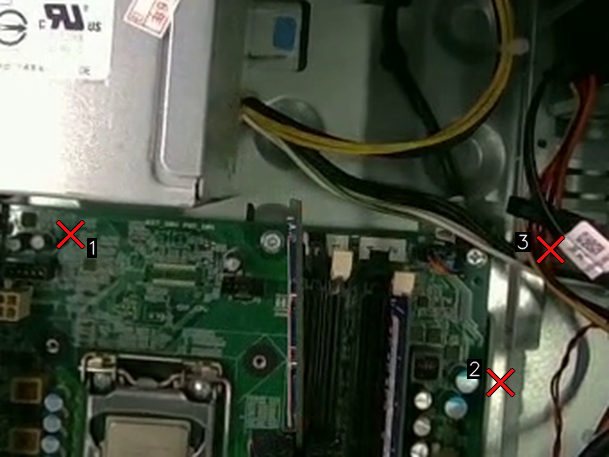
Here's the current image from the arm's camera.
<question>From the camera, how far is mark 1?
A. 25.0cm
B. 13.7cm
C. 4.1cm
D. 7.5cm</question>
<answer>A. 25.0cm</answer>
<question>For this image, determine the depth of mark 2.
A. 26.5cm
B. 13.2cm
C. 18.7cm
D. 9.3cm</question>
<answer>A. 26.5cm</answer>
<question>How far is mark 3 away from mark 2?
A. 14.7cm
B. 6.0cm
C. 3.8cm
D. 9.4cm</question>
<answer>B. 6.0cm</answer>
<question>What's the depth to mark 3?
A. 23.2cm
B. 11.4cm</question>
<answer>A. 23.2cm</answer>
